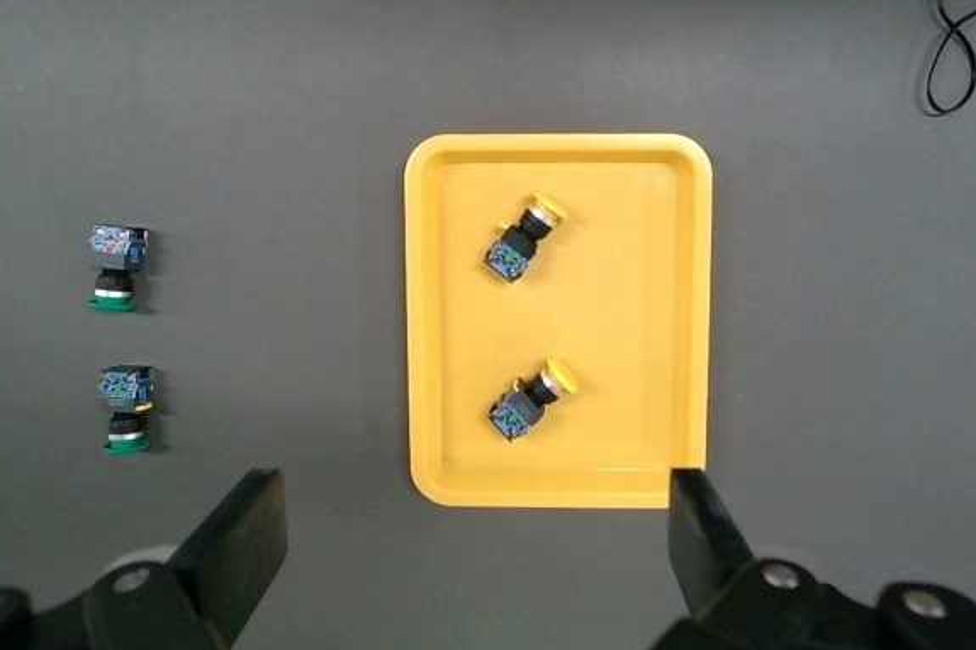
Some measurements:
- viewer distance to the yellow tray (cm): 60
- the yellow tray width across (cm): 27
